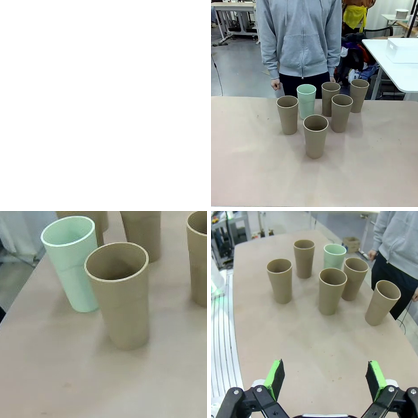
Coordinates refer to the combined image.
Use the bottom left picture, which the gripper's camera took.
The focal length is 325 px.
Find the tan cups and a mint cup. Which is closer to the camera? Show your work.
Tan cups: at (119, 293), depth ≈ 42.3 cm
Mint cup: at (72, 263), depth ≈ 50.0 cm
Comparison: 42.3 < 50.0
Closer: tan cups
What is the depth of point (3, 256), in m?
2.410
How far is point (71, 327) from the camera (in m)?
0.582
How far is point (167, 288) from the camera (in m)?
0.616
